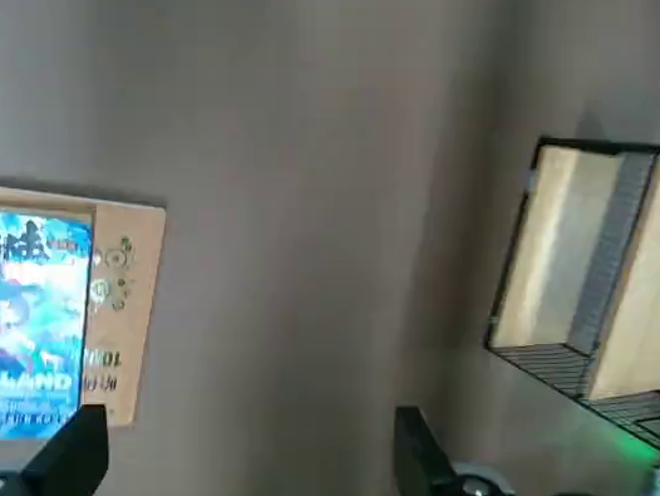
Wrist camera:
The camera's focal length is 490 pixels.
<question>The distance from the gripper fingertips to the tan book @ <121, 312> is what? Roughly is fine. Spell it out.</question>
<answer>thirty-five centimetres</answer>
